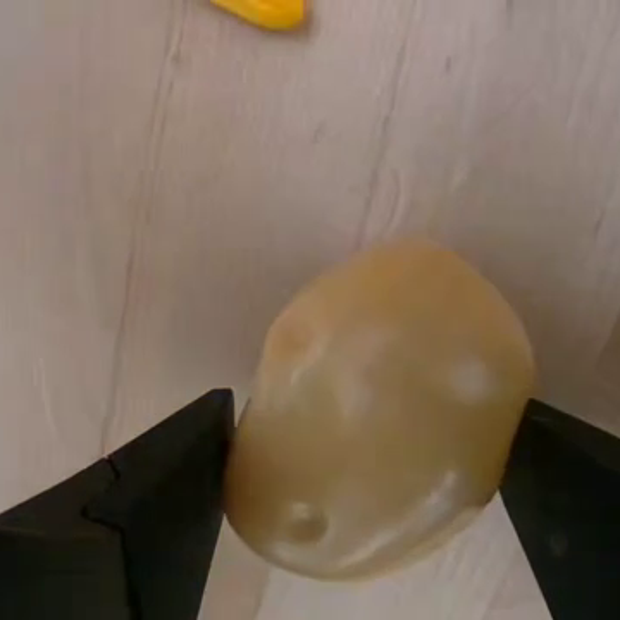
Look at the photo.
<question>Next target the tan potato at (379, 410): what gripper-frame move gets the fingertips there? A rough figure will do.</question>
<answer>The fingertips need to go 0.00 m right, 0.02 m up and 0.03 m back.</answer>
